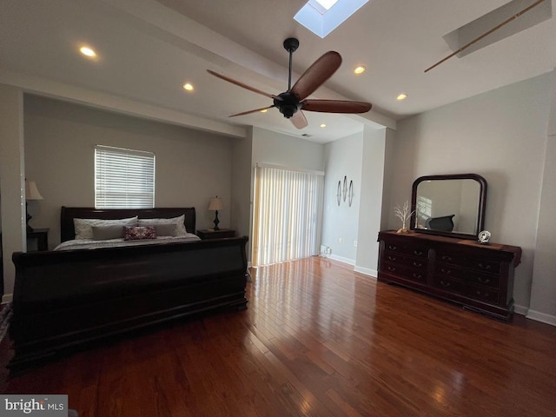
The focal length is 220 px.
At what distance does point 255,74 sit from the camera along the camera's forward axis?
7.39 feet

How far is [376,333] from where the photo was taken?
89.2 inches

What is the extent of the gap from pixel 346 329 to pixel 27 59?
450cm

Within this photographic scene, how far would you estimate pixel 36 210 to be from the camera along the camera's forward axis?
3195 mm

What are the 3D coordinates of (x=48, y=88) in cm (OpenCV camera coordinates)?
(-293, -154, 278)

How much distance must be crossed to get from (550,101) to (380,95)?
1.85 meters

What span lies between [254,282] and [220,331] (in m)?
1.36

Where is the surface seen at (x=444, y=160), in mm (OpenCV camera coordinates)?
(2634, -763, 3445)

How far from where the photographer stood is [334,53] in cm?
141

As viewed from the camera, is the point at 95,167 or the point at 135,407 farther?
the point at 95,167

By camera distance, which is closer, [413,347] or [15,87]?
[413,347]

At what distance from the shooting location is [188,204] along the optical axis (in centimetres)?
447

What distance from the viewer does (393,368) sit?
5.85ft

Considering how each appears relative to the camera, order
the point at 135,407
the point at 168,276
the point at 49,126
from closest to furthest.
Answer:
1. the point at 135,407
2. the point at 168,276
3. the point at 49,126

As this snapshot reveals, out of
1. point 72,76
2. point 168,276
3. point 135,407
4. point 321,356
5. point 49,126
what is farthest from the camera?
point 49,126

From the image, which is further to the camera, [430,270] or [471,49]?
[430,270]

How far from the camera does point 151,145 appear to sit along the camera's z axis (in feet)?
13.2

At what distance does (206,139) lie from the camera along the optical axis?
4590mm

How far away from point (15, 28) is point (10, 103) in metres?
1.14

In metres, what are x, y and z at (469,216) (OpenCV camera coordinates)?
(2.78, 0.12, 3.16)

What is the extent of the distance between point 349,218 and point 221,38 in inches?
157

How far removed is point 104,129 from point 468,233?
590cm

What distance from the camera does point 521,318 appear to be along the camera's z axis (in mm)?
2648
